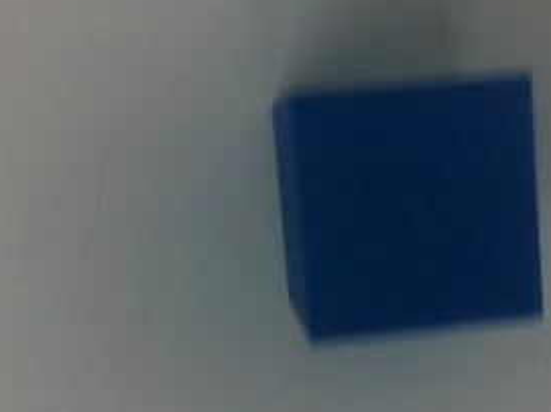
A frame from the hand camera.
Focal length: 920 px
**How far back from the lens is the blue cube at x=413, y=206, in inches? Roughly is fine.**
7in

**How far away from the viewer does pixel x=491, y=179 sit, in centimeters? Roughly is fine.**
18cm

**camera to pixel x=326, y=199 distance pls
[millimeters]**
183mm

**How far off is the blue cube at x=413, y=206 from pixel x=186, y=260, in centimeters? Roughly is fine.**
7cm

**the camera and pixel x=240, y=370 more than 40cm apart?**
nope

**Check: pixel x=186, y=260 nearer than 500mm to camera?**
yep

